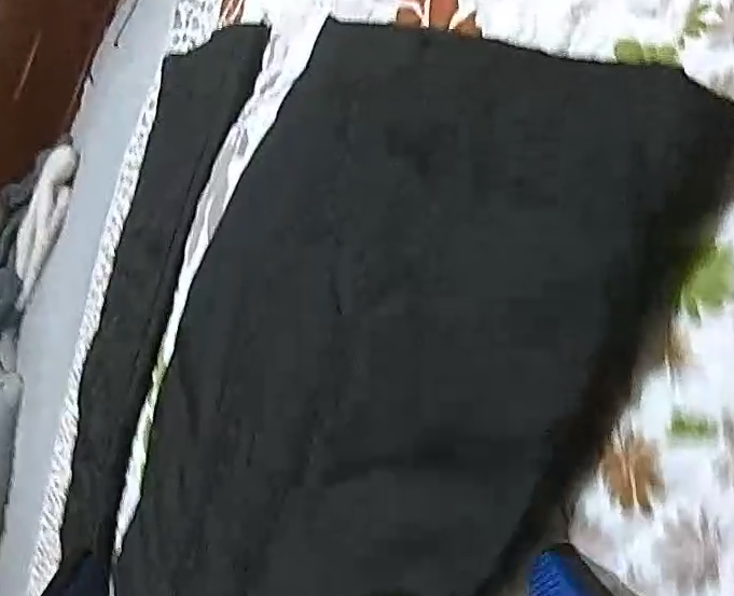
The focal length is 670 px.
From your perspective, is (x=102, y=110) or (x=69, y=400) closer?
(x=69, y=400)

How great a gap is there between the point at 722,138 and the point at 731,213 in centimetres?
1.3

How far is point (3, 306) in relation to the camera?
1.43 m

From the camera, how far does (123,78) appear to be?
104.6 centimetres

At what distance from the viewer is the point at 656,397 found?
0.10 metres

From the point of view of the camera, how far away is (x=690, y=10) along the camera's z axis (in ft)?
0.38

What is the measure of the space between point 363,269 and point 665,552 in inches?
4.35

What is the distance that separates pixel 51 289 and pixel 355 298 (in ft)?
3.83

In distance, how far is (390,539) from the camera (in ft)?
0.48

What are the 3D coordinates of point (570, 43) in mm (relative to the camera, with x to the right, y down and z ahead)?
(50, -62, 147)

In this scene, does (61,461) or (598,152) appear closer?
(598,152)

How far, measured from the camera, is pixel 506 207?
5.55 inches

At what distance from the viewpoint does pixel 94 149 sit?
43.37 inches

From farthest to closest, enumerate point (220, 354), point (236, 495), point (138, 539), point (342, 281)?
1. point (138, 539)
2. point (220, 354)
3. point (236, 495)
4. point (342, 281)

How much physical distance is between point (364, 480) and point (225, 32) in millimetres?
348

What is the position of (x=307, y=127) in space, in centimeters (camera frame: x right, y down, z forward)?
(-2.1, -6.3, 23.9)

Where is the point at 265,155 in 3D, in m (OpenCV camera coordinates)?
(-0.041, -0.059, 0.266)

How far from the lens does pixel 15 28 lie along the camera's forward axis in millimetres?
1600

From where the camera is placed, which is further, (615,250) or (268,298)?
(268,298)

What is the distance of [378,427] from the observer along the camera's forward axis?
0.515 feet

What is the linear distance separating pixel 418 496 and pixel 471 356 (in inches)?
1.33

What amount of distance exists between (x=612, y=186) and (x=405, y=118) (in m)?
0.08

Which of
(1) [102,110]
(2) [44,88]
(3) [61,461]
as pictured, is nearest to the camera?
(3) [61,461]
